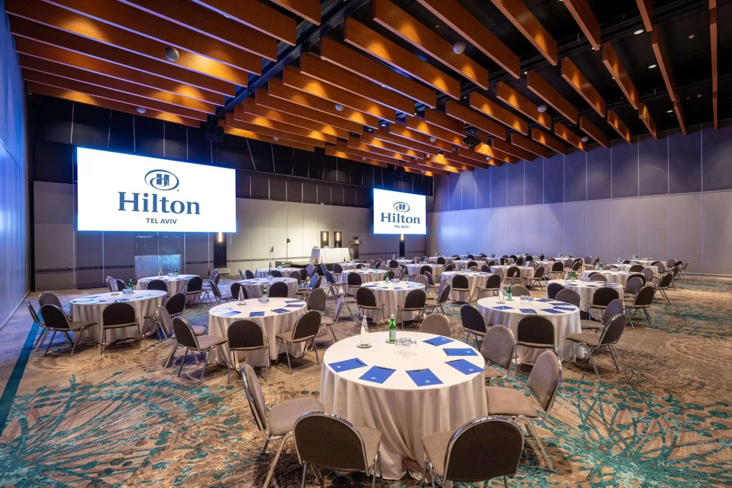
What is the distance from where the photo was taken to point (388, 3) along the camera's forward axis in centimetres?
570

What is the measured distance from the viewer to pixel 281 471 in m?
2.77

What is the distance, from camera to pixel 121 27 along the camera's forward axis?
5.72 m

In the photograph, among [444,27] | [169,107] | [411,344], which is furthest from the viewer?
[169,107]

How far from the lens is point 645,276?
9.95 meters

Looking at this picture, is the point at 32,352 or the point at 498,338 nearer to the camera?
the point at 498,338

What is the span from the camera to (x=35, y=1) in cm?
550

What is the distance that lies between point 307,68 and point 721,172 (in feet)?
52.1

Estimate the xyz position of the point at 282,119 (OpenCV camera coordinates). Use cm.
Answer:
(-246, -368, 1037)

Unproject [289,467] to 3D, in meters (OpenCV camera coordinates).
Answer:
(-0.61, 1.80, 2.82)

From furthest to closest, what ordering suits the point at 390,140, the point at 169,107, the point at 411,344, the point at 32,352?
the point at 390,140, the point at 169,107, the point at 32,352, the point at 411,344

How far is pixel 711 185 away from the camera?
529 inches

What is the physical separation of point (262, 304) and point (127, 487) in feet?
10.3

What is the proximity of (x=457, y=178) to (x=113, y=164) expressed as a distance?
1678 centimetres

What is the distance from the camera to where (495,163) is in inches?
725

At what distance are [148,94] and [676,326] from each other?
12812 millimetres

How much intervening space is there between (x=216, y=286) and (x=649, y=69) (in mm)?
12281

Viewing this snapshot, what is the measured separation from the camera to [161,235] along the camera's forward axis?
1302 cm

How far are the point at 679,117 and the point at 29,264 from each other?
21122 millimetres

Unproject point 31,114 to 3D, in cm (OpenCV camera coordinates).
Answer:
(-1018, -396, 1065)

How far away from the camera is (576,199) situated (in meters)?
16.6

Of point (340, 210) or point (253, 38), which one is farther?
point (340, 210)

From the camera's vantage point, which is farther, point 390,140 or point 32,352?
point 390,140
